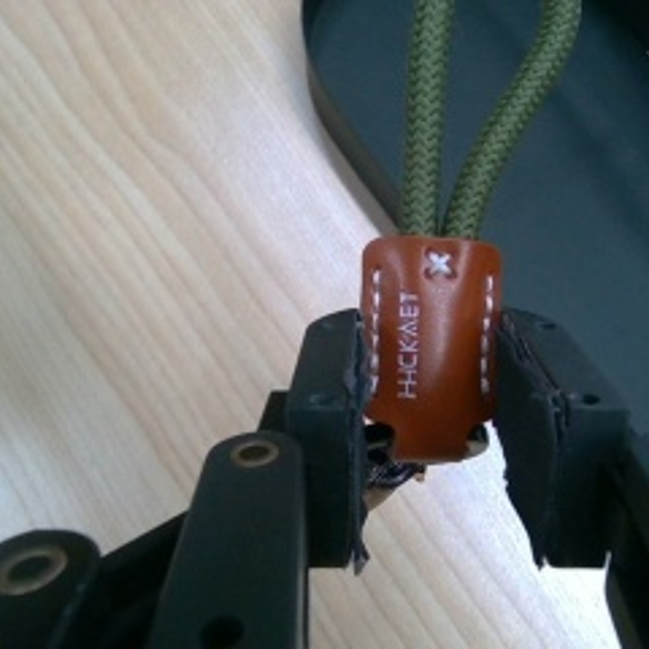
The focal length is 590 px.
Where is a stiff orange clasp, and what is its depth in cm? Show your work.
Location: (431, 277)
Edge pixels: (429, 239), (429, 461)
Apparent size = 461 - 239 = 222 px
Actual size: about 3.7 cm
Depth = focal length * actual size / apparent size = 590 * 3.7 / 222 = 9.8 cm
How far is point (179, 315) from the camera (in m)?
0.232
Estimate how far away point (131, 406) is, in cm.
22.2
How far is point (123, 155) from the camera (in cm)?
24.6
